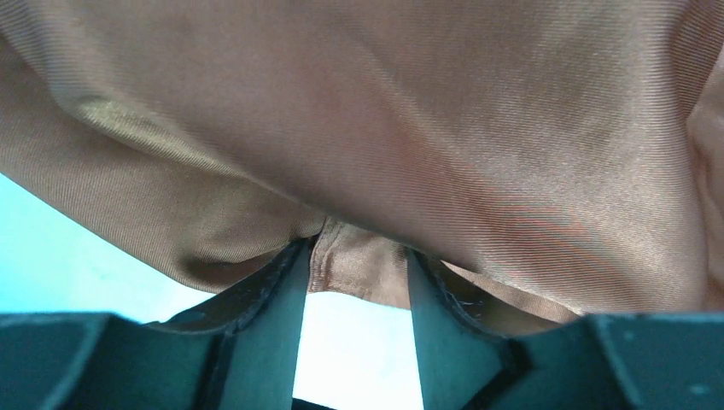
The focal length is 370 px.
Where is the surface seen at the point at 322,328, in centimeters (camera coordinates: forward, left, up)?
(17.8, 2.0, -5.9)

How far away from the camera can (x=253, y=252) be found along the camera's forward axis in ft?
0.459

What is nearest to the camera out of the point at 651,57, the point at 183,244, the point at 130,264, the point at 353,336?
the point at 651,57

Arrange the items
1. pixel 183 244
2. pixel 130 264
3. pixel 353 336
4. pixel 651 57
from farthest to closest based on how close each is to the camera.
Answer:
pixel 353 336 → pixel 130 264 → pixel 183 244 → pixel 651 57

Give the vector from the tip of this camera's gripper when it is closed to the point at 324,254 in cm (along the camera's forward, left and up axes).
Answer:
(-0.2, 1.4, -0.2)

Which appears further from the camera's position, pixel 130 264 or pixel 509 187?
pixel 130 264

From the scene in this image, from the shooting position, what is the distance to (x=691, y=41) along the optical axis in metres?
0.104

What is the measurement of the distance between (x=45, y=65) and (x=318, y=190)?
0.069m

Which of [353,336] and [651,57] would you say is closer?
[651,57]

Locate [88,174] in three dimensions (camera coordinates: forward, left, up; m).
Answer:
(0.106, 0.080, 0.009)

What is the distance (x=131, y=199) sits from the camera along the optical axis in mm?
113

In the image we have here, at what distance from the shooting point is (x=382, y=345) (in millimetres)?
185

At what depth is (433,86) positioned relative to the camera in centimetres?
10.4

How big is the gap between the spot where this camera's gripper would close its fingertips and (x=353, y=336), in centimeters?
5.6

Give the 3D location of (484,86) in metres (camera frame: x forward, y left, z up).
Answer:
(0.105, -0.035, 0.034)

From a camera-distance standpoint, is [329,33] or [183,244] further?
[183,244]

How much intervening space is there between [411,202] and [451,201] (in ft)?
0.041

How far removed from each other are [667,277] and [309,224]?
0.391 ft

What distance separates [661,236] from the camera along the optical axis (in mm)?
109

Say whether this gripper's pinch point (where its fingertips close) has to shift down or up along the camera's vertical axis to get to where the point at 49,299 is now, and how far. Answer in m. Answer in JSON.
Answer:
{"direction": "down", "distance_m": 0.025}

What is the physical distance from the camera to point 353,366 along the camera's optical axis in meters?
0.192

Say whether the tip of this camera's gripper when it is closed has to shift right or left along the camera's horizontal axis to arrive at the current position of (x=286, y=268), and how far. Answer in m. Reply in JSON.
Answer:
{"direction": "left", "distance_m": 0.022}

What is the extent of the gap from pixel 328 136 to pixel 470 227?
1.92 inches

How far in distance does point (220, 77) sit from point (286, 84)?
0.016 meters

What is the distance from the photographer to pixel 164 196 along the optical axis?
0.117 metres

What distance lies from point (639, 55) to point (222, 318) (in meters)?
0.122

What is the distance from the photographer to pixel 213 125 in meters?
0.089
